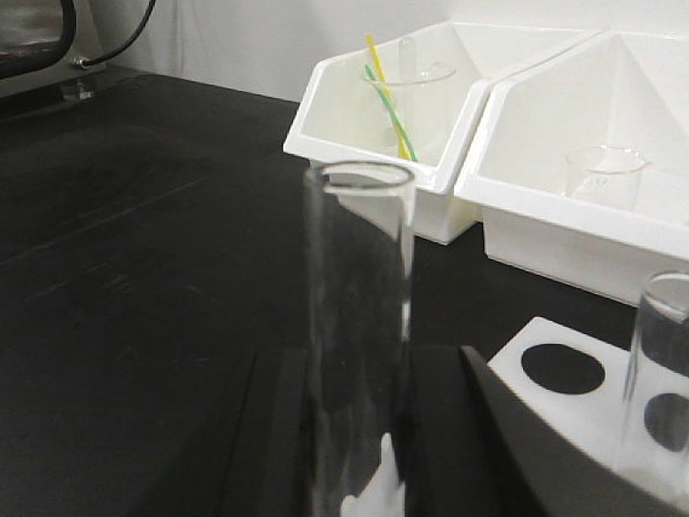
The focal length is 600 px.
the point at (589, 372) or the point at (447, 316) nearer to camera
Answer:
the point at (589, 372)
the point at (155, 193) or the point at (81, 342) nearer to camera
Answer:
the point at (81, 342)
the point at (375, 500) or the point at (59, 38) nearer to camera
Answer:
the point at (375, 500)
